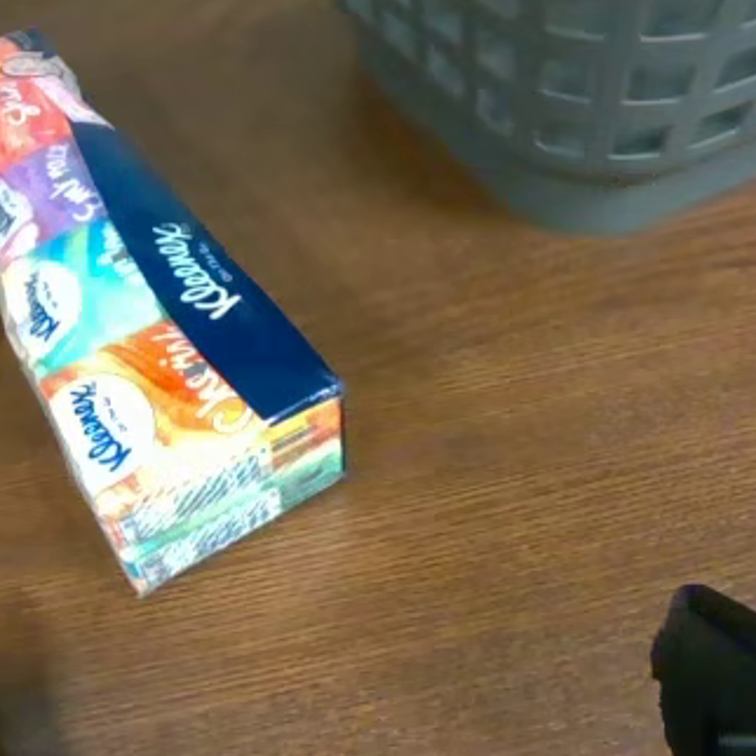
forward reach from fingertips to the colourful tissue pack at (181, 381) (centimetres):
11.4
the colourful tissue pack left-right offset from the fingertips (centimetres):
left: 2.8
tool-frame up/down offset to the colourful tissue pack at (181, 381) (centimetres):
down: 2.4
